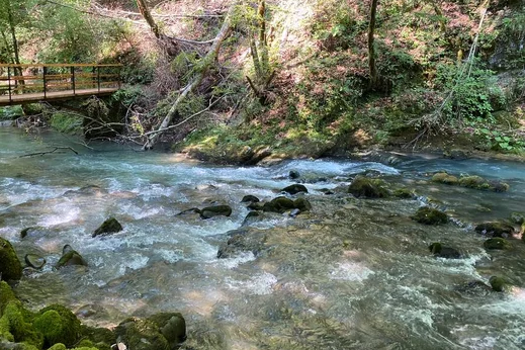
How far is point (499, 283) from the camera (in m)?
5.176
